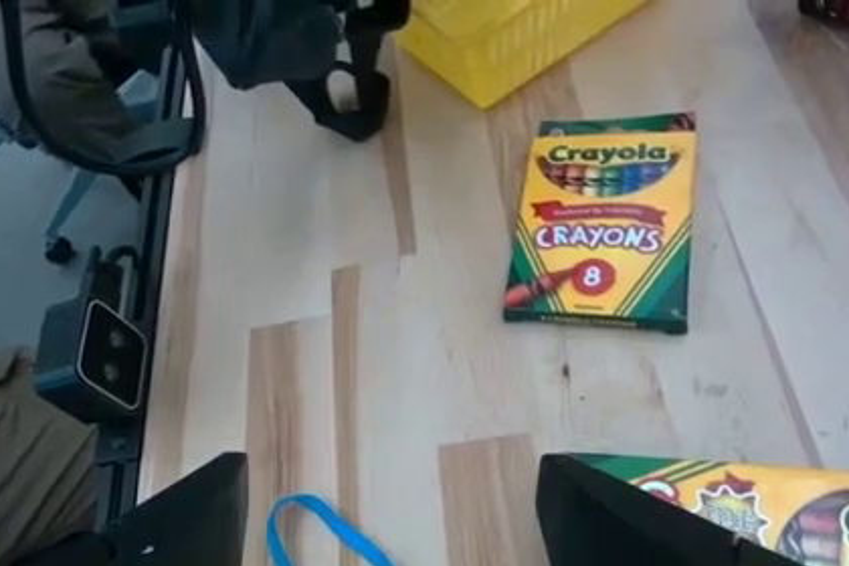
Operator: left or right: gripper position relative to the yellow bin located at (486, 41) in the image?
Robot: Left.
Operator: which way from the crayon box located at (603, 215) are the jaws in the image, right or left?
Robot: Left.
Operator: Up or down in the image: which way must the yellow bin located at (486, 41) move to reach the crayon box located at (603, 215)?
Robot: Down.
